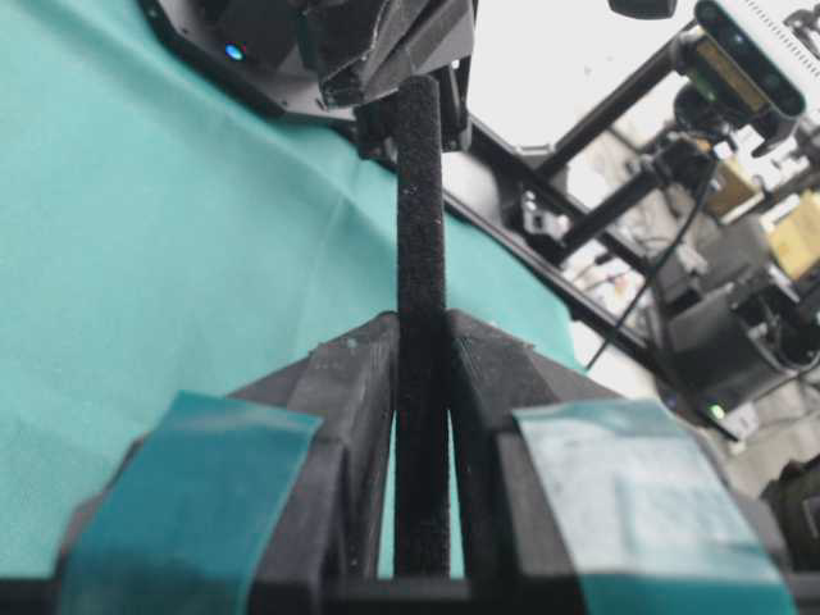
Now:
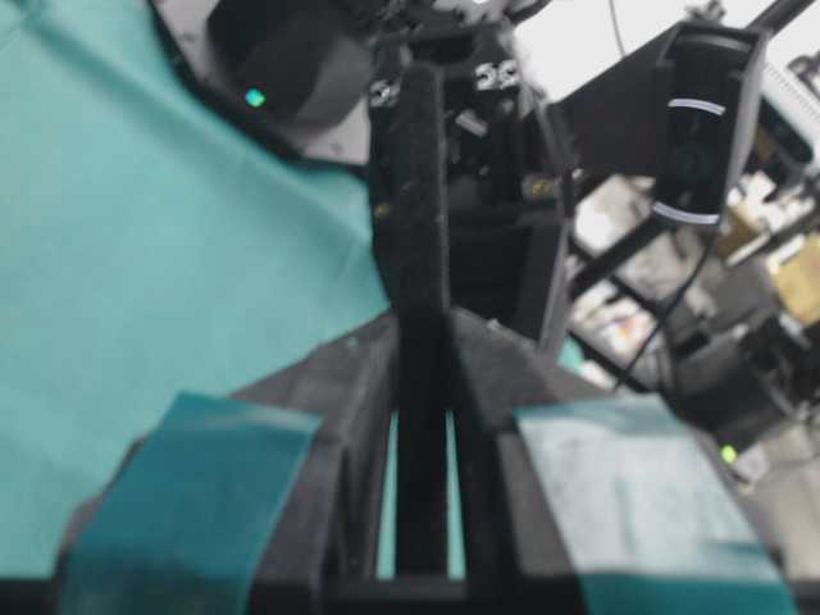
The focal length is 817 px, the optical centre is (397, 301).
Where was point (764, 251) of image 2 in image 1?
[758, 210]
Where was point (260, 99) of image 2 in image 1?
[239, 56]
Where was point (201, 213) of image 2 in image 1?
[180, 172]
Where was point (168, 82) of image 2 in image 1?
[144, 38]
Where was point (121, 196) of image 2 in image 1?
[96, 155]
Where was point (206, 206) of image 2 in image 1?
[185, 165]
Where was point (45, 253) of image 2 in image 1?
[17, 213]
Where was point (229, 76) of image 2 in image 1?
[207, 32]
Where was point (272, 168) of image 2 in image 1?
[253, 126]
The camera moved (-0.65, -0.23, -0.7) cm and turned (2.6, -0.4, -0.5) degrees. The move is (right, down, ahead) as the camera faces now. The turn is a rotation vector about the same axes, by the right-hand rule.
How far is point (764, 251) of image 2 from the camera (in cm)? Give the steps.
In image 1: (758, 210)
Lens distortion: small
With the camera's turn undone = (758, 210) rotated by (-2.6, 0.4, 0.5) degrees = (764, 250)
Parallax in y = 250 - 251 = -1 px, too small to triangulate
Estimated depth ~ 435.9 cm
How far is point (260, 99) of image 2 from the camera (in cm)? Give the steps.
In image 1: (239, 56)
Lens distortion: small
With the camera's turn undone = (239, 56) rotated by (-2.6, 0.4, 0.5) degrees = (249, 95)
Parallax in x = 249 - 260 = -11 px
Pixels from centre = 249 - 397 = -148 px
Depth = (focal length * move right - pixels from centre * move ahead) / parallax = (817 * (-0.65) - (-148) * (-0.7)) / (-11) = (-531.05 - 103.6) / (-11) = -634.65 / (-11) = 57.7 cm
